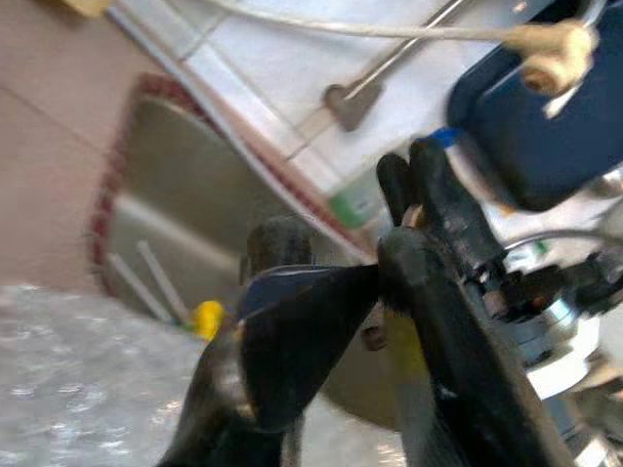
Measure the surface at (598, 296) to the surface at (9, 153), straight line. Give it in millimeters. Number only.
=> 297
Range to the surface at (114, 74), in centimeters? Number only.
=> 32.6
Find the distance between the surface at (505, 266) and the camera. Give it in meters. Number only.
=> 0.185
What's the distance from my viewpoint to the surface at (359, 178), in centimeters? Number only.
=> 61.0
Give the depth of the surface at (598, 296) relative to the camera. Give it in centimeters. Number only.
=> 20.3
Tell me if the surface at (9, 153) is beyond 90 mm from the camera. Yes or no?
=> Yes.
